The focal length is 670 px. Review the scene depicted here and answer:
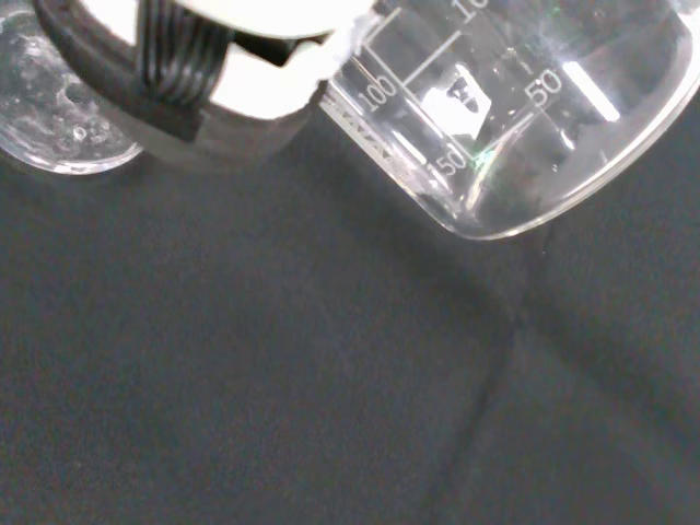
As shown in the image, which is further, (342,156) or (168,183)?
(342,156)

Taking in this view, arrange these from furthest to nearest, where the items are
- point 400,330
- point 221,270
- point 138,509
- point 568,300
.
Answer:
point 568,300 → point 400,330 → point 221,270 → point 138,509

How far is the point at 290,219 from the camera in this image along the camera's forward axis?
0.892 feet

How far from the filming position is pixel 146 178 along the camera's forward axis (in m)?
0.244

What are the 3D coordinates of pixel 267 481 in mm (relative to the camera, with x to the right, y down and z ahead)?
(-31, 80, 245)

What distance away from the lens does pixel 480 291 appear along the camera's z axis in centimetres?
31.9

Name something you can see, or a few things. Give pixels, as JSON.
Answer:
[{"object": "standing beaker", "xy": [55, 108]}, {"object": "held beaker", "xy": [513, 120]}]

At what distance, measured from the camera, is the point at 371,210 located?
294 mm

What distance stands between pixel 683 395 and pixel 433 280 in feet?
0.603

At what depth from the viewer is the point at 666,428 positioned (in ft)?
1.217

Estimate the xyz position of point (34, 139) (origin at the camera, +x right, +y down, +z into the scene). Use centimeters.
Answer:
(-10.5, -4.1, 22.3)

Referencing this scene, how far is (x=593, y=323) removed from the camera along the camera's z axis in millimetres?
356

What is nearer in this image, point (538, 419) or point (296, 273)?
point (296, 273)

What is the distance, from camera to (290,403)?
0.839 feet

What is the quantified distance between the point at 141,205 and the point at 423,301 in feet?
0.421

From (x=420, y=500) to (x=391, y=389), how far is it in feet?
0.152

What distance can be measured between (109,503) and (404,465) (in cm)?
11.6

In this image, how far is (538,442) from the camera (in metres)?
0.319
